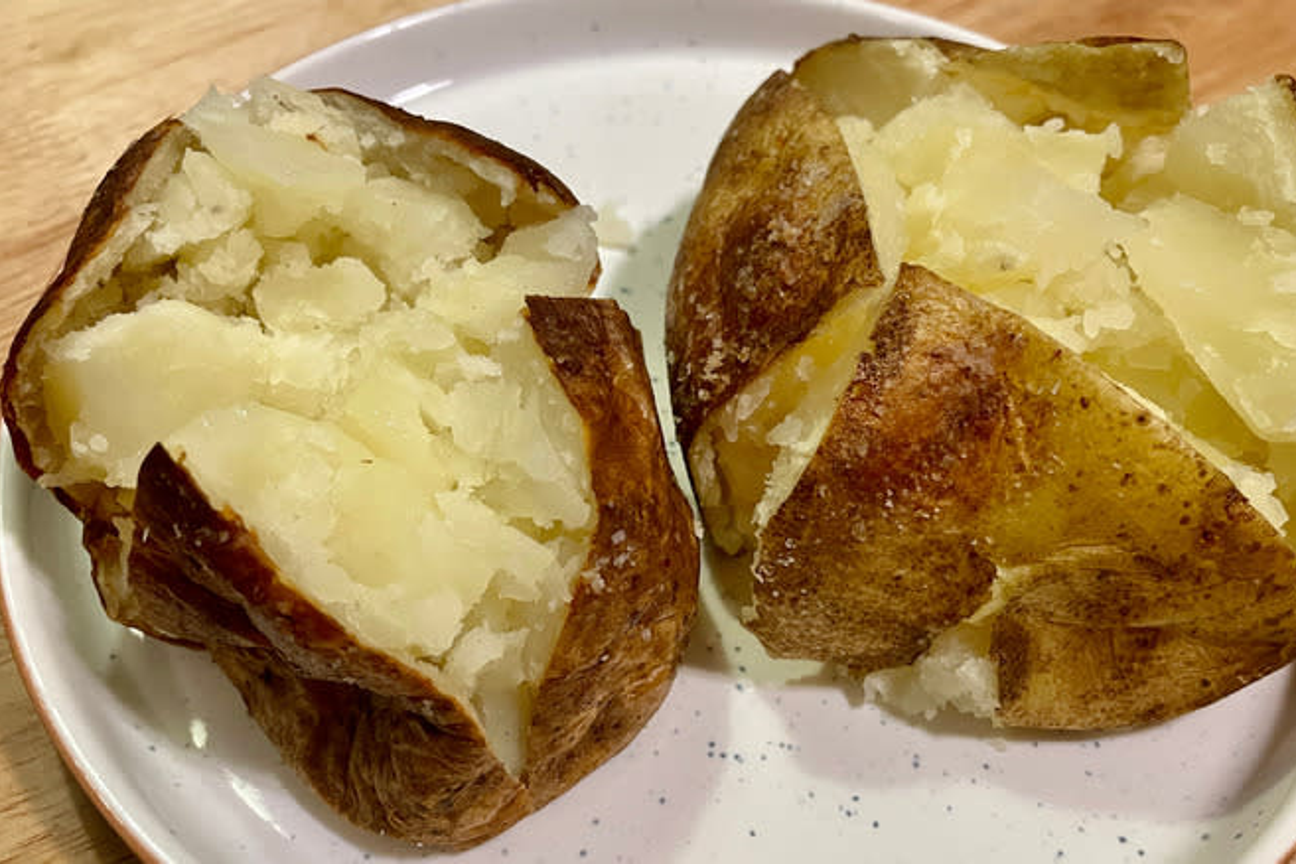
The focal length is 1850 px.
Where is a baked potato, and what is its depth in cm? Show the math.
Pixel: (367, 452)
Opposite edges: (154, 133), (580, 772)
Apparent span = sqrt((580 - 154)**2 + (772 - 133)**2) = 768 px
True span ~ 10.5 cm
Distance from the camera = focal length * true span / apparent span = 1850 * 10.5 / 768 = 25.3 cm
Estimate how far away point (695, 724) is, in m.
0.291
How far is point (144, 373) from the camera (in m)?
0.246
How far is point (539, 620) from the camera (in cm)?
24.9
